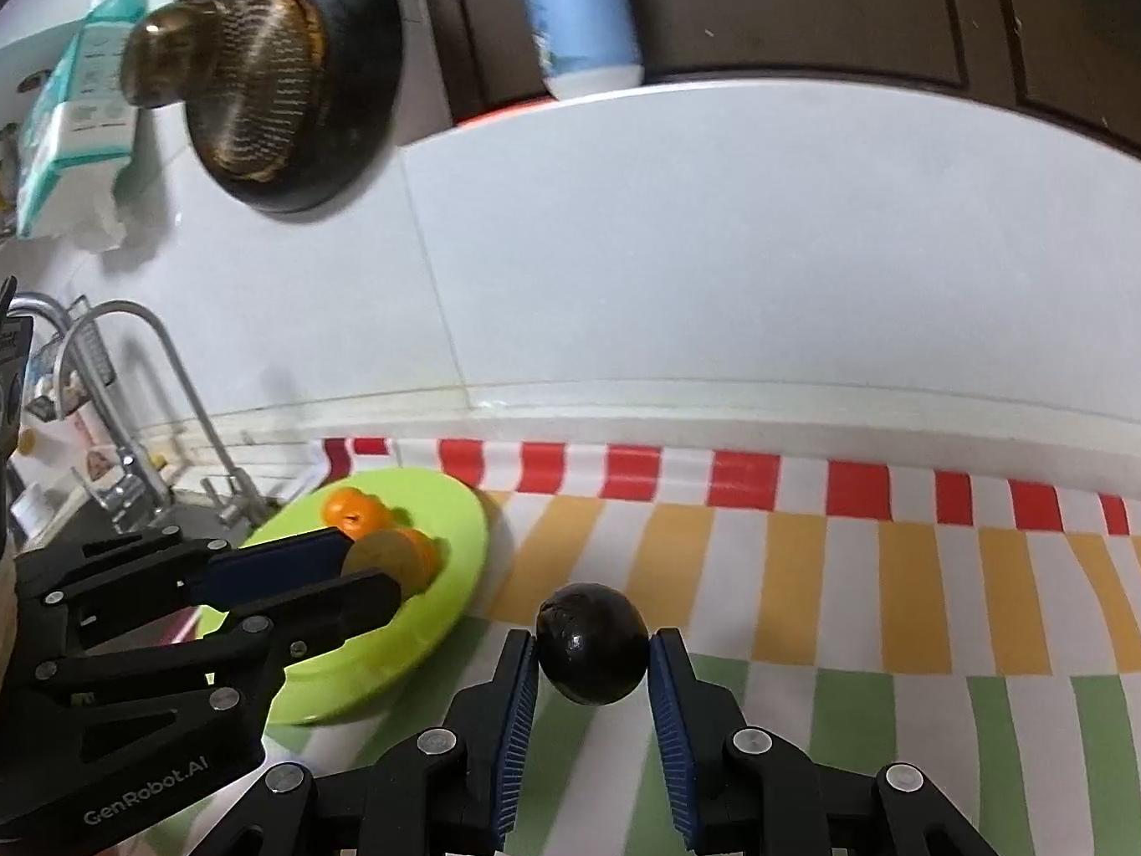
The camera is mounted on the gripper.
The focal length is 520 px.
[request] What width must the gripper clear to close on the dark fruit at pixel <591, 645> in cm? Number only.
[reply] 3
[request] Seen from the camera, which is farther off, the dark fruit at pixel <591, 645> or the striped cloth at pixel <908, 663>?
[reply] striped cloth
